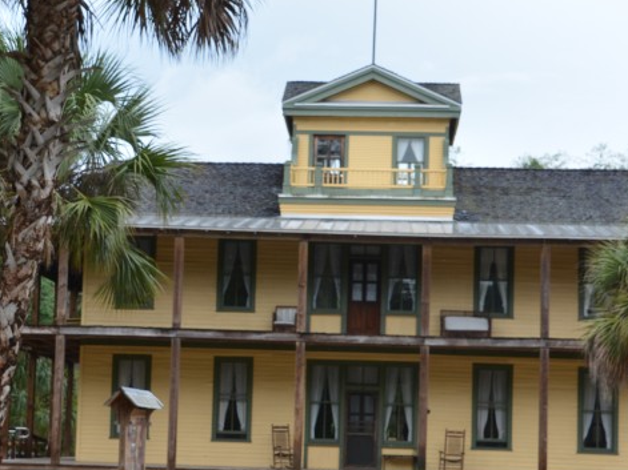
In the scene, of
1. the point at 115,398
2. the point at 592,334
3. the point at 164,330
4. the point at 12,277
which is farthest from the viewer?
the point at 164,330

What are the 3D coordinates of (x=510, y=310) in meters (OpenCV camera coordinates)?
(4.17, 1.62, 27.09)

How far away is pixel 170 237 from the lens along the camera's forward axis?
26.8m

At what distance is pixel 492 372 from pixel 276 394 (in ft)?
15.2

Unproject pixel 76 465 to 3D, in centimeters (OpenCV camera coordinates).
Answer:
(-468, 454, 2468)

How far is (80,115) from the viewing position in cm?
1379

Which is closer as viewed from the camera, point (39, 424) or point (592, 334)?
point (592, 334)

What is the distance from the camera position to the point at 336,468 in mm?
26700

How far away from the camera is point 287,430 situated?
26539mm

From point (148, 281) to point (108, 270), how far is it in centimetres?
64

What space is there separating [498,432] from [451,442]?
3.38ft

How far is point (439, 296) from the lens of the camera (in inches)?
1074

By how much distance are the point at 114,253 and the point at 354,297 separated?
13.4m

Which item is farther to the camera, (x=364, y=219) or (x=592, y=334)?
(x=364, y=219)

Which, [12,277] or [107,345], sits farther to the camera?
[107,345]

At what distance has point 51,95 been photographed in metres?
10.1

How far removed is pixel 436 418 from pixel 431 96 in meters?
7.00

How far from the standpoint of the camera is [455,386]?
27.0 meters

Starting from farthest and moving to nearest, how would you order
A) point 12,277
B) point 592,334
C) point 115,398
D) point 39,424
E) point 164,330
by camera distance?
point 39,424 > point 164,330 > point 592,334 > point 115,398 > point 12,277

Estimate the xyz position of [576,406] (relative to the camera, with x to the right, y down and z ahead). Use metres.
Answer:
(5.52, 3.62, 26.70)

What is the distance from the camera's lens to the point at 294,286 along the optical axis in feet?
89.4

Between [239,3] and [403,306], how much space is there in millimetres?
16381

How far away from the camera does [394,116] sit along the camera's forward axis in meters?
28.0
